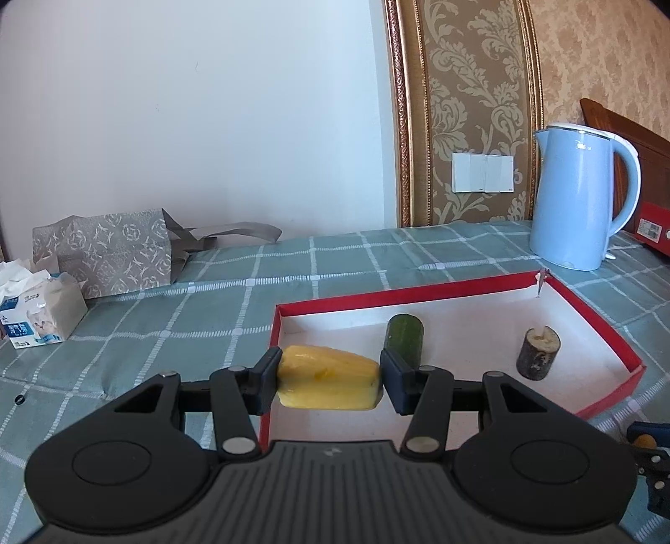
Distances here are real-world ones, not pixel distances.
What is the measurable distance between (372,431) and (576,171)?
18.71 inches

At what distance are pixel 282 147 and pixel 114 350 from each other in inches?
21.51

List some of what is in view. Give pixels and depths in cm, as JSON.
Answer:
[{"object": "red box", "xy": [594, 324], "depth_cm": 23.2}]

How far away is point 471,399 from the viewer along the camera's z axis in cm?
9.2

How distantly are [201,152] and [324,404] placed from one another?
0.687m

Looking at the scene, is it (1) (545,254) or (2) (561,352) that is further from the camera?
(1) (545,254)

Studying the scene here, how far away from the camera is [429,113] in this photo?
1.869 feet

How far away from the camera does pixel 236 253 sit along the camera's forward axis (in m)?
0.534

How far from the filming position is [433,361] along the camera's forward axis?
262 millimetres

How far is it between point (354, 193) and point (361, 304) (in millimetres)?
468

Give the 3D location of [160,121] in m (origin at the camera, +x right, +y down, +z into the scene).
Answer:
(-0.405, -0.372, 0.591)

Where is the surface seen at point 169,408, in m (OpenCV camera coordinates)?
(-0.044, 0.035, 0.072)

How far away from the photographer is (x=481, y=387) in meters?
0.093

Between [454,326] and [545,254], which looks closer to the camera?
[454,326]

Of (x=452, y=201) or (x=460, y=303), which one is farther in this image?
(x=452, y=201)

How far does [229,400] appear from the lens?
0.079 meters

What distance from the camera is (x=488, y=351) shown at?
0.864ft

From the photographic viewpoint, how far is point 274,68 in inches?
22.77
